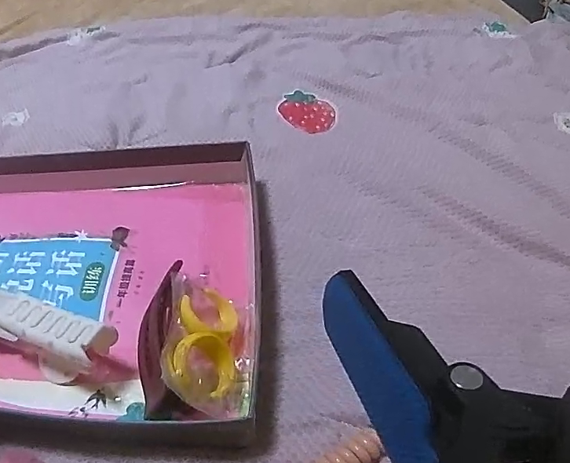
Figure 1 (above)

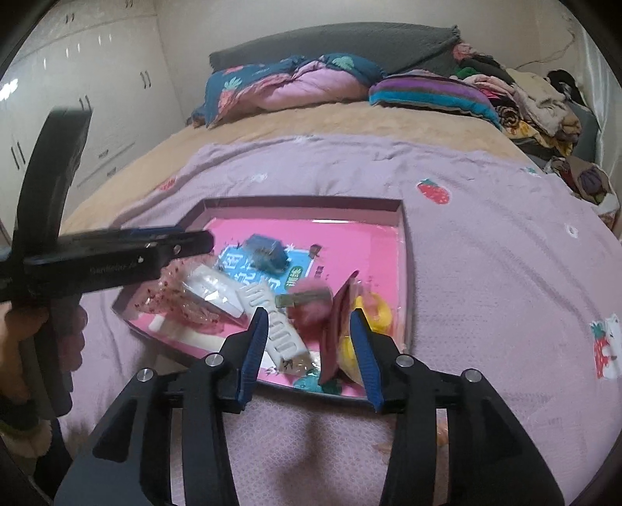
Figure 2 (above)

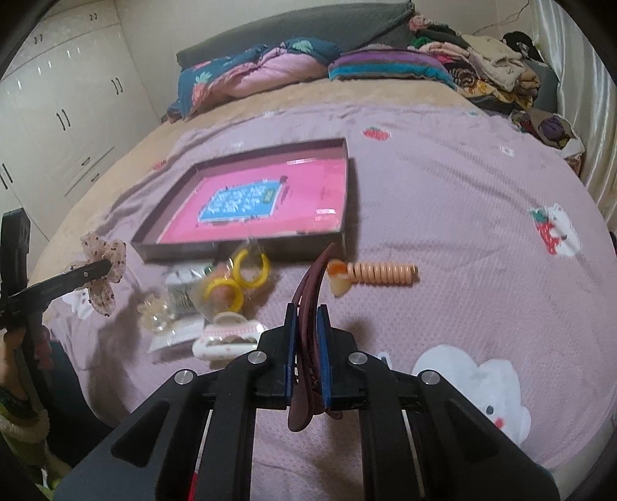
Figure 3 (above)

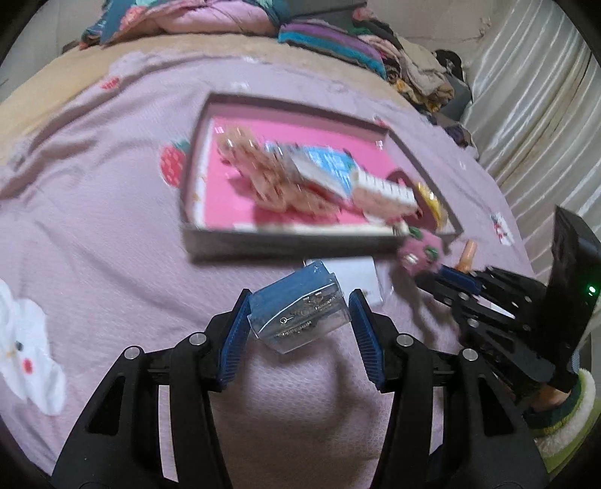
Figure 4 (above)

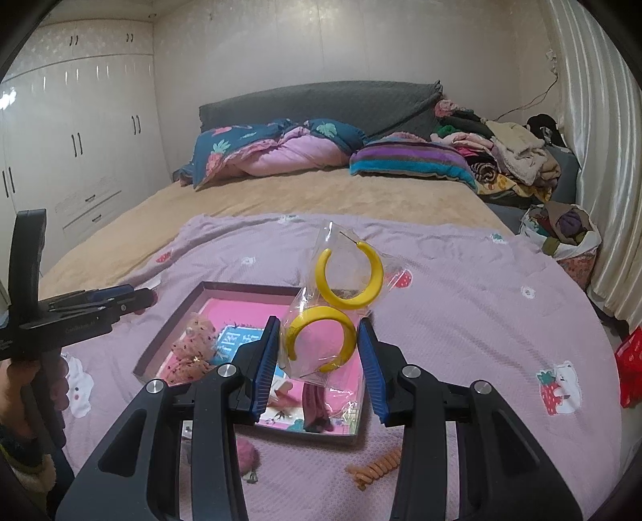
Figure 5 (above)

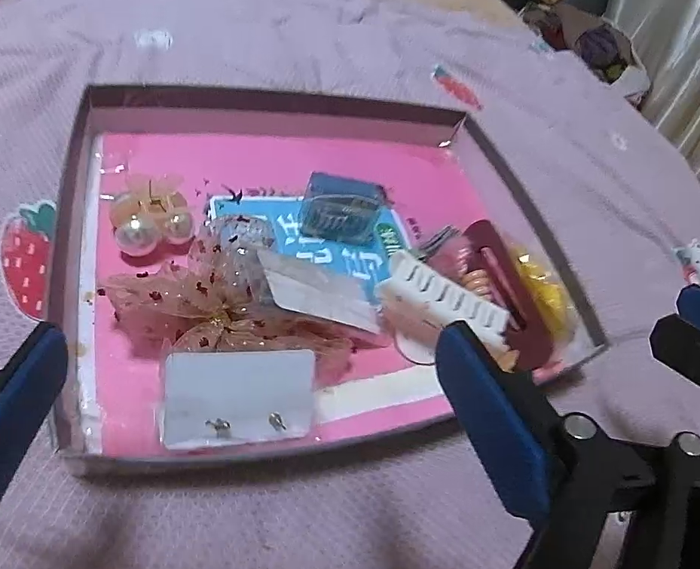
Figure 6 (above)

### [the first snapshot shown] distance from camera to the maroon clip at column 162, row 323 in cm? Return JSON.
{"answer_cm": 25.8}

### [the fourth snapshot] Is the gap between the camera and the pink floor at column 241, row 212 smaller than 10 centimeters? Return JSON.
{"answer": false}

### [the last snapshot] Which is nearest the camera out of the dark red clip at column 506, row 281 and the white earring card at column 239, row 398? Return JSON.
{"answer": "white earring card"}

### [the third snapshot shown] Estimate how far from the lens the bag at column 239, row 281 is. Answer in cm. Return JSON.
{"answer_cm": 20.2}

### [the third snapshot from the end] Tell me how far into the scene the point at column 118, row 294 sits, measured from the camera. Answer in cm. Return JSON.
{"answer_cm": 12.0}

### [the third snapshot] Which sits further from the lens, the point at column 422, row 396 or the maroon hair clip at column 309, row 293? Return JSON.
{"answer": "maroon hair clip at column 309, row 293"}

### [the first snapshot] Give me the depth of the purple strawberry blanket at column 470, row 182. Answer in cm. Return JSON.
{"answer_cm": 37.4}

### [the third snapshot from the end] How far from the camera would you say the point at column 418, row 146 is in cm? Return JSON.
{"answer_cm": 43.5}

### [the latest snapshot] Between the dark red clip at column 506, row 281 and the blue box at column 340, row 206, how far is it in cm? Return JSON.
{"answer_cm": 11.5}

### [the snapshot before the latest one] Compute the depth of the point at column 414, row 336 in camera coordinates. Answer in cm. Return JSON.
{"answer_cm": 32.2}

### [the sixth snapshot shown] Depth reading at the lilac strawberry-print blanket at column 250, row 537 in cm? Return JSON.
{"answer_cm": 17.5}

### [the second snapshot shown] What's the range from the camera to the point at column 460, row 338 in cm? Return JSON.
{"answer_cm": 16.7}

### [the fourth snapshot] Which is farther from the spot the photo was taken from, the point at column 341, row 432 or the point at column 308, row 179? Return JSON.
{"answer": "point at column 308, row 179"}

